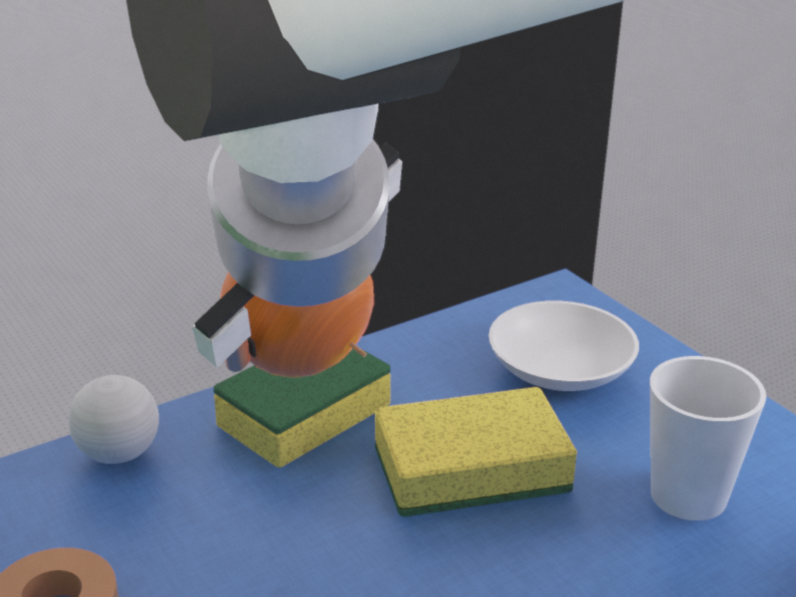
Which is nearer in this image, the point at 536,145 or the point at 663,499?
the point at 663,499

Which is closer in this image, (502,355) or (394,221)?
(502,355)

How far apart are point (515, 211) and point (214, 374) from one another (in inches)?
29.11

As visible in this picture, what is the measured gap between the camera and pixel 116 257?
2981 mm

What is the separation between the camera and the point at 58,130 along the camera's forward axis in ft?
12.092

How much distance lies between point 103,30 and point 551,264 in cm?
272.7

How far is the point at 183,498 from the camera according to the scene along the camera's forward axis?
2.418ft

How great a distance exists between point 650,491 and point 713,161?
2.947 metres

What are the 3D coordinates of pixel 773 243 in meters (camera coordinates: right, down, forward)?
(0.983, -0.145, 3.088)

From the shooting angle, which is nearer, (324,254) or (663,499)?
(324,254)

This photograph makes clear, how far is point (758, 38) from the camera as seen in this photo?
456.1cm

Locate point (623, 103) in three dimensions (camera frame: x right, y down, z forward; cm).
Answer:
(75.3, -65.0, 394.1)

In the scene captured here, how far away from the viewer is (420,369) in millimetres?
865

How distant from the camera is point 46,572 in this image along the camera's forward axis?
0.654m

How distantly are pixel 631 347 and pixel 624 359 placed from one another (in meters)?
0.010

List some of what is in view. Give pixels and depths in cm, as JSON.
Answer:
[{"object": "ball", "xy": [113, 419], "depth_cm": 73.3}, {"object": "sponge", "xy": [473, 451], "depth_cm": 72.9}]

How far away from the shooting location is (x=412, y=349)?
0.888 meters

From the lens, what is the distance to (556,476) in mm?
735
